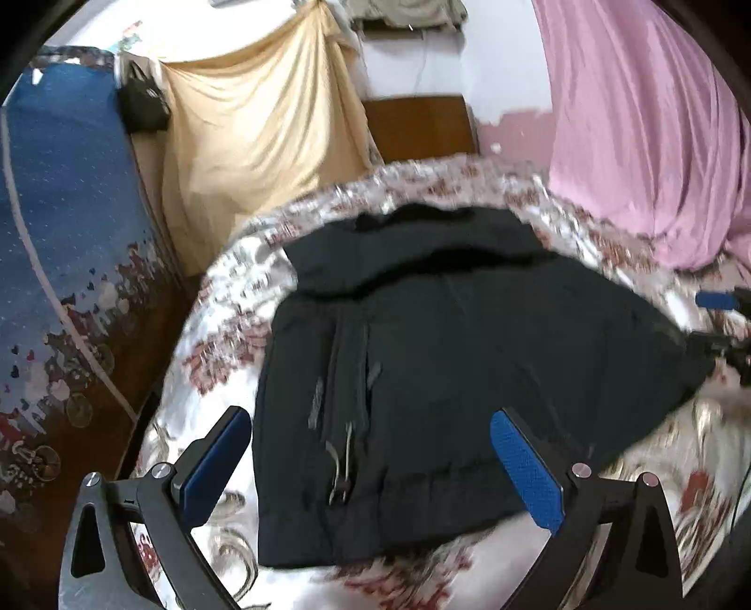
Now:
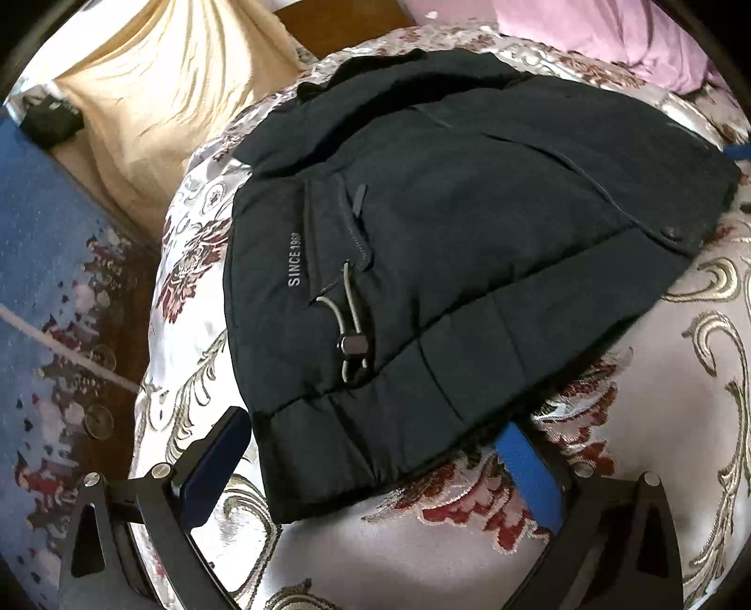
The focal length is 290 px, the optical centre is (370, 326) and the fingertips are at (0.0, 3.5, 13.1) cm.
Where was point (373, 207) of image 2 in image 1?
[382, 387]
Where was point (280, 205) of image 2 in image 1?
[313, 341]
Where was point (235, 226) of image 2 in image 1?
[275, 343]
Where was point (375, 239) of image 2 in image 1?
[375, 413]
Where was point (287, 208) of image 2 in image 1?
[318, 347]
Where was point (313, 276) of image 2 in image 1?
[326, 422]
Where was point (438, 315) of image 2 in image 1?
[395, 481]
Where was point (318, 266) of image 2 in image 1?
[331, 414]
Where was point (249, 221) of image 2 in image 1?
[287, 345]
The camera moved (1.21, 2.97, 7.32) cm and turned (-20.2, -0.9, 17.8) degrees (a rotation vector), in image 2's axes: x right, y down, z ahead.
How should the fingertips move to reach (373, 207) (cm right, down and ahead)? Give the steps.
Same point in image 1: (382, 387)
Lens distortion: too large to triangulate
Depth by eye ≈ 14.3 cm
Right of the camera ≈ 0.2 cm
Down from the camera ≈ -6.3 cm
Offset = (right, down, depth) - fingertips = (0.2, -6.3, 14.3) - (0.0, 3.5, 13.1) = (0.2, -9.8, 1.2) cm
Between the fingers? no
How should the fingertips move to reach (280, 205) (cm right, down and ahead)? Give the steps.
Same point in image 1: (313, 341)
Lens distortion: too large to triangulate
Depth by eye ≈ 22.1 cm
Right of the camera ≈ -7.6 cm
Down from the camera ≈ -10.2 cm
Offset = (right, down, depth) - fingertips = (-7.6, -10.2, 22.1) - (0.0, 3.5, 13.1) = (-7.6, -13.7, 9.0) cm
Between the fingers? no
